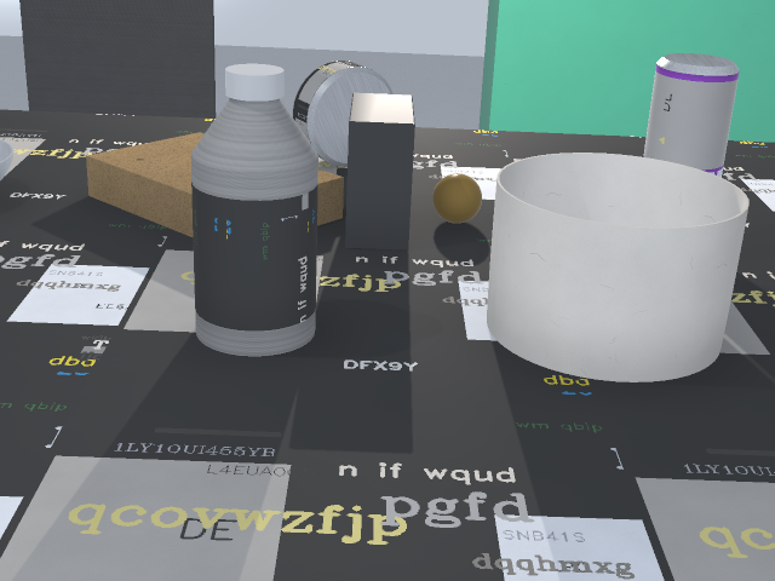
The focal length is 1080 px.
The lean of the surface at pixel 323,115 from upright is 0°.
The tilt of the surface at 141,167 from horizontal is 1°.
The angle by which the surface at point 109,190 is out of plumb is 0°.
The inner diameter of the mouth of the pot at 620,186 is 135 millimeters.
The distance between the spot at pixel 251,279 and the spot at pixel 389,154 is 185 millimeters.
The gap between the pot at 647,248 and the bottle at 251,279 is 99 millimeters.
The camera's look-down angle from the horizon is 23°.
